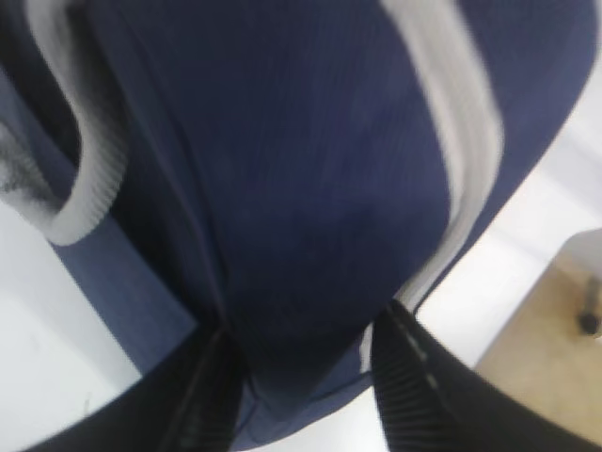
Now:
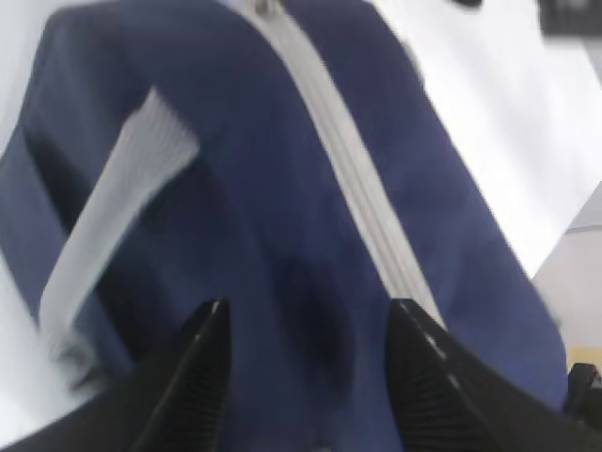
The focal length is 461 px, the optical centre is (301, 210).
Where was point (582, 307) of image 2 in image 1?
out of view
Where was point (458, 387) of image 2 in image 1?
on the gripper
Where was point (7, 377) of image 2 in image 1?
[18, 289]
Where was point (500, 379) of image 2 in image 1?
on the gripper
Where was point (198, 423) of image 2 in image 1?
on the gripper
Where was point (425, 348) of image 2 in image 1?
on the gripper
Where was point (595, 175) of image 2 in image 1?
out of view
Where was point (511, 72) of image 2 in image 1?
out of view
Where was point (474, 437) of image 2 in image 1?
on the gripper
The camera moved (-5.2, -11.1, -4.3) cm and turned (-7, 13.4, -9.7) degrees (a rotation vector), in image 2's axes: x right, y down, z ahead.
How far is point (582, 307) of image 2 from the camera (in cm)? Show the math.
Match in image 1: out of view, so can't triangulate
Estimated depth ≈ 95.9 cm
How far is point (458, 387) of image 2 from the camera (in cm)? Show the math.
Match in image 1: it moves with the camera, so can't triangulate
Estimated depth ≈ 7.8 cm
